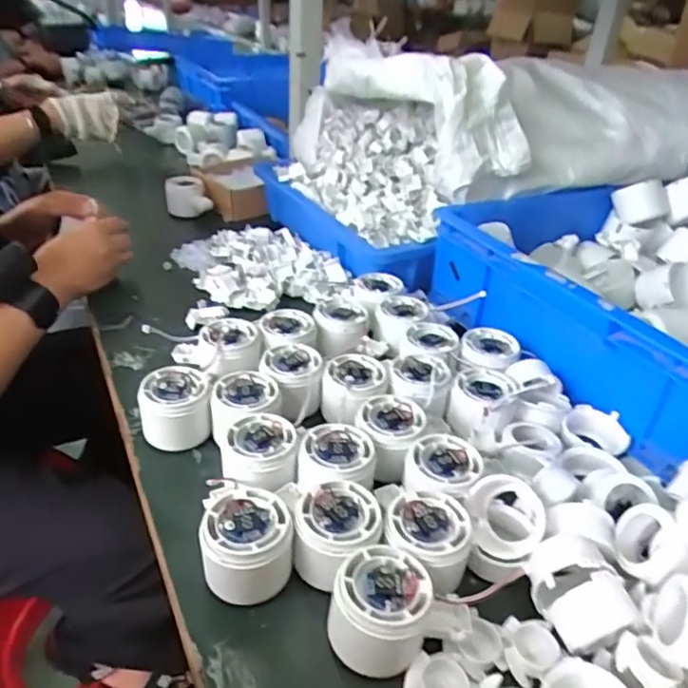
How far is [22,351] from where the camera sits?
1.968ft

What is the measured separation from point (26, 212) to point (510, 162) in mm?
594

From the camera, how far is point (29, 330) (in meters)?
0.589

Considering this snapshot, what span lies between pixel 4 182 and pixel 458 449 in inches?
43.83

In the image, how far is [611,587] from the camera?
1.136 feet

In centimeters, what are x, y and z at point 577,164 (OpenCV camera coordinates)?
(29.4, -22.6, 71.8)

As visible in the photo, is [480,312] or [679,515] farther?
[480,312]

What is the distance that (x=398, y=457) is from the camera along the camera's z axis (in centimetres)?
44.8

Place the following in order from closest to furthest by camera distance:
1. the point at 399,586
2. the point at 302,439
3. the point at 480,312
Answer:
the point at 399,586 < the point at 302,439 < the point at 480,312

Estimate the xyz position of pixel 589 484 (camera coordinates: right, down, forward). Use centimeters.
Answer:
(18.9, 10.8, 43.9)

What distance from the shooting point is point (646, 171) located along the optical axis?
750mm

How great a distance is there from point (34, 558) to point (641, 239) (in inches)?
32.15

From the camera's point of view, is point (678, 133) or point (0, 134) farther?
point (0, 134)

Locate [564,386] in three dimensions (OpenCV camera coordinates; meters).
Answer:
(0.215, 0.041, 0.554)

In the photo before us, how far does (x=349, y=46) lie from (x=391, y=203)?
1.061ft

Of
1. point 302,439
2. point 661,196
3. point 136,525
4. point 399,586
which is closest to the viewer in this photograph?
point 399,586

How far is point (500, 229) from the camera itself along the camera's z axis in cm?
65.0

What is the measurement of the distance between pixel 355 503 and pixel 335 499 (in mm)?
14

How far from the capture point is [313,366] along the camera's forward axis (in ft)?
1.691

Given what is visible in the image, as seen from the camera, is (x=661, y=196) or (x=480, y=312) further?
(x=661, y=196)

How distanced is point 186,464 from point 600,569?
321 millimetres

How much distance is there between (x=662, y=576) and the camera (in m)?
0.363

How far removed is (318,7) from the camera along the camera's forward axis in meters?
1.038
